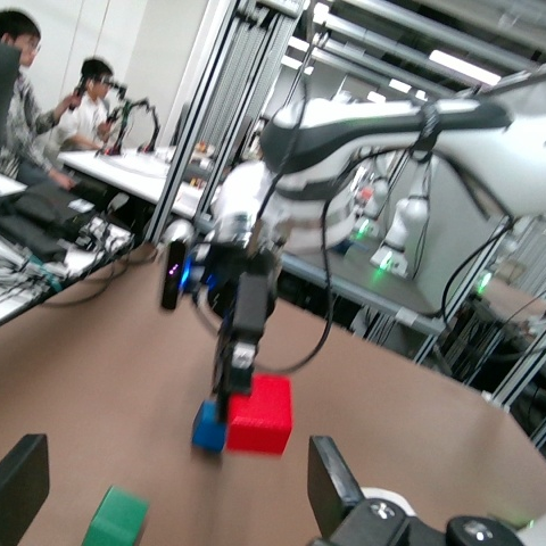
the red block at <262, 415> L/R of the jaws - right
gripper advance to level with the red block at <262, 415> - 27.5 cm
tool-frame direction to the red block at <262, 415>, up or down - down
